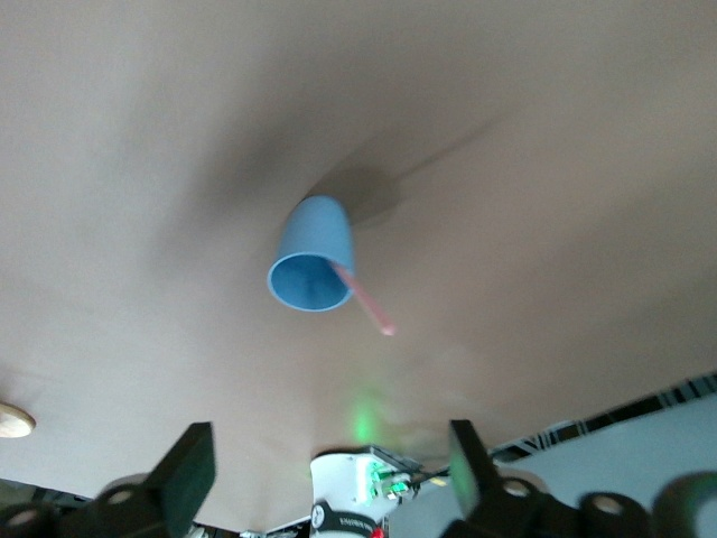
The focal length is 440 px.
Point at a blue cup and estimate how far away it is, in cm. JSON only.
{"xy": [303, 279], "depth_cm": 43.9}
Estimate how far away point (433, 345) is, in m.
0.63
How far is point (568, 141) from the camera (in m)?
0.41
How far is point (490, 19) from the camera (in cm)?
33.6
